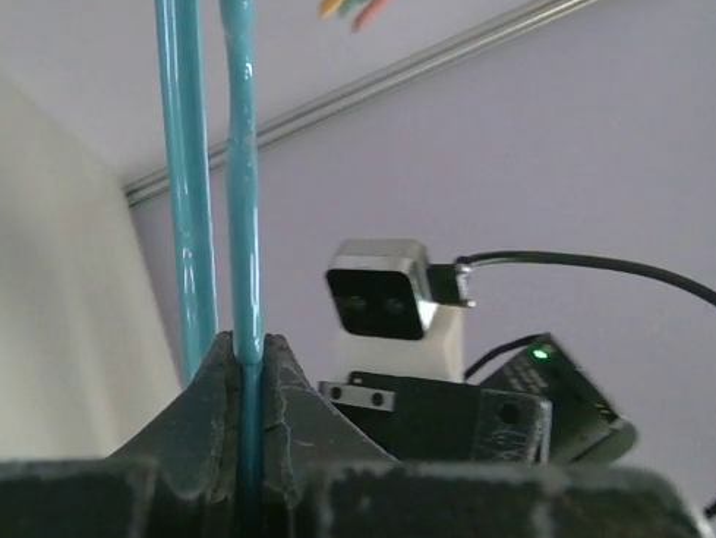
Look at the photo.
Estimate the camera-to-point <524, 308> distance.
89 cm
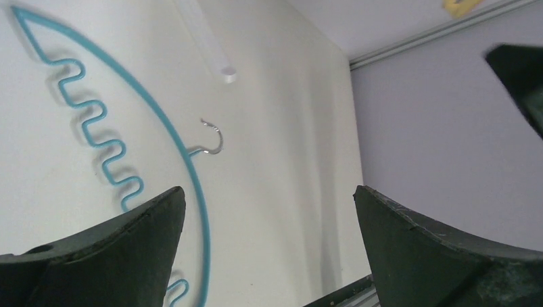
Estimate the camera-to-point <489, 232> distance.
73 cm
